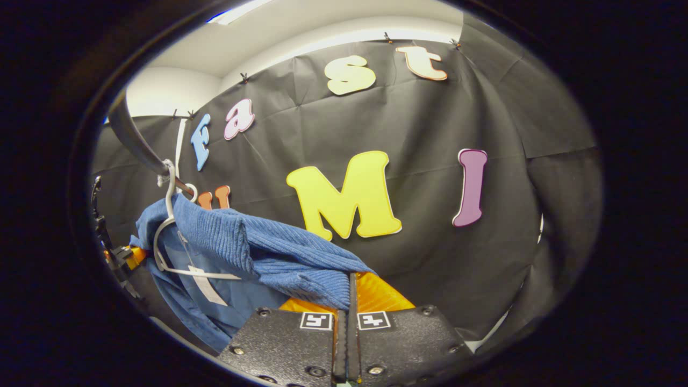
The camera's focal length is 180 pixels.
Guess how far the spot at (291,170) is from the lens. Round it. 59cm
As seen in the photo, which lies farther from the camera: the spot at (479,233) or the spot at (323,79)? the spot at (323,79)
Looking at this photo, what's the depth of the spot at (344,243)? Round it. 56cm
From the camera, how far is the spot at (446,290)? Round it. 53cm
How far away from the viewer does the spot at (403,289) sit? Round it. 55cm
Along the viewing direction, how far away is the spot at (313,134)? Round it. 58cm
The spot at (291,170) to the spot at (403,289), how far? Round it. 67cm
